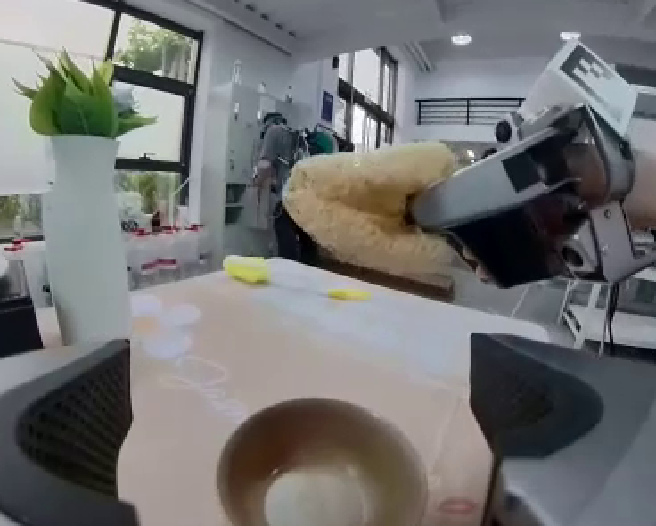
Which object, pixel [223, 202] or the point at [362, 205], has more distance to the camera?
pixel [223, 202]
What distance separates pixel [159, 88] from the camera in m?
about 2.01 m
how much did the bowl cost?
Can't tell from the photo
From the camera, how far is pixel [145, 327] in m?
about 0.31 m
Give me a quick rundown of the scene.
A wrist camera looks over a table with a light cover, with dark gripper fingers on both sides and a brown bowl between them. Another robot gripper on the right is holding a fluffy tan item above the table, and a white vase with green leaves stands on the left. Behind that is a bright room with big windows, shelving and a railing higher up.
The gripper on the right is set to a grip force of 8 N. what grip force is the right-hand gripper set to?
It's set to 8 N.
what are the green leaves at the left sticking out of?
A tall white vase
Which is nearer in depth, pixel [343, 250] or pixel [337, 73]?
pixel [343, 250]
